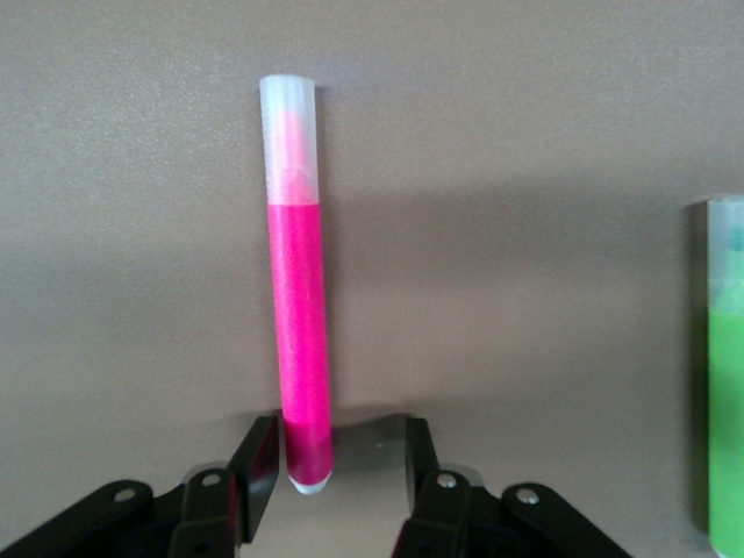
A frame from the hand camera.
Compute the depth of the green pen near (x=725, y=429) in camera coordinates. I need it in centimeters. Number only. 14.8
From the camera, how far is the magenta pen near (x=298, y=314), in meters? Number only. 0.137
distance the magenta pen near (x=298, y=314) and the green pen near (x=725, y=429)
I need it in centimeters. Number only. 14.6
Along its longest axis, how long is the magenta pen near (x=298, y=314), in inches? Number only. 5.2
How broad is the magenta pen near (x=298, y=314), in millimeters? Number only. 16
